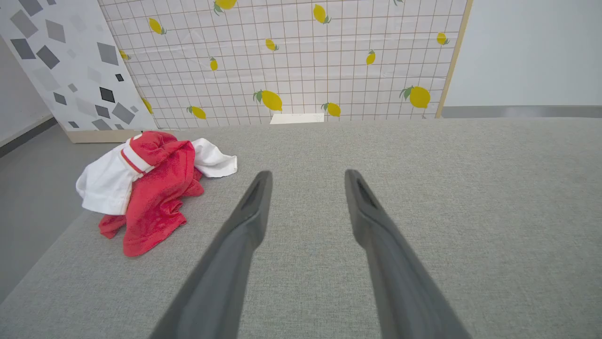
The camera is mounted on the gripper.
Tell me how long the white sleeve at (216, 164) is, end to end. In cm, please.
I'd put the white sleeve at (216, 164) at 6 centimeters.
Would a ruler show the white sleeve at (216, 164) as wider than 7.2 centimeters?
No
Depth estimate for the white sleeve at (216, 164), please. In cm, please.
32 centimeters or so.
